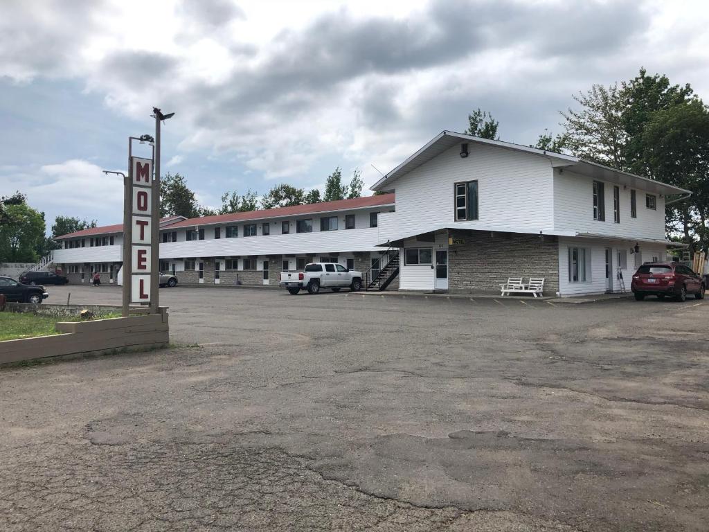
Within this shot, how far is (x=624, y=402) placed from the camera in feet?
20.5

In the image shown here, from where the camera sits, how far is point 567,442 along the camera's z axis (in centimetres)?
481

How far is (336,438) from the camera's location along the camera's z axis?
16.2 ft

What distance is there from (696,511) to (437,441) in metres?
2.02

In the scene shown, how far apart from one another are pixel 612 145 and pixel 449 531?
165 ft

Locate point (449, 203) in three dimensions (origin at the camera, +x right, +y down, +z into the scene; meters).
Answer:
(4.94, -3.28, 27.78)

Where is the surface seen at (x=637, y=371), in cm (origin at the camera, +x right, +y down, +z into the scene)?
(432, 161, 811)

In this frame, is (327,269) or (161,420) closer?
(161,420)

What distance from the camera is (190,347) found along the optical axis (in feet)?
36.0

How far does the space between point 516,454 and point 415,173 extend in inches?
1012

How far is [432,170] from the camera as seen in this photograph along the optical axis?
28.5m

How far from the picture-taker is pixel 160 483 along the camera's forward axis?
3.93 m

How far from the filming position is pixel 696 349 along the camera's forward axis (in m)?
10.1

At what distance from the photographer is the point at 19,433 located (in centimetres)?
521

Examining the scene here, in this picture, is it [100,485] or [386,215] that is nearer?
[100,485]

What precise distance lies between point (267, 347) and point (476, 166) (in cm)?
1895

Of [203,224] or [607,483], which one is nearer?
[607,483]

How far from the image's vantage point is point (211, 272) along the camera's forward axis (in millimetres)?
51812

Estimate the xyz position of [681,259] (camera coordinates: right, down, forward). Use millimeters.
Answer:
(25447, -512, 41312)

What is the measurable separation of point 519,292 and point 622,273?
8.02 meters

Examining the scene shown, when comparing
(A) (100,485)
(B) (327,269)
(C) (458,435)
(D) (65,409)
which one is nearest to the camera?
(A) (100,485)

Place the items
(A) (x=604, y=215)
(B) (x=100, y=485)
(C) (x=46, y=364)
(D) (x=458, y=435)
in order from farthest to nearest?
1. (A) (x=604, y=215)
2. (C) (x=46, y=364)
3. (D) (x=458, y=435)
4. (B) (x=100, y=485)

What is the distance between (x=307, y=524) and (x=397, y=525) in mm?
559
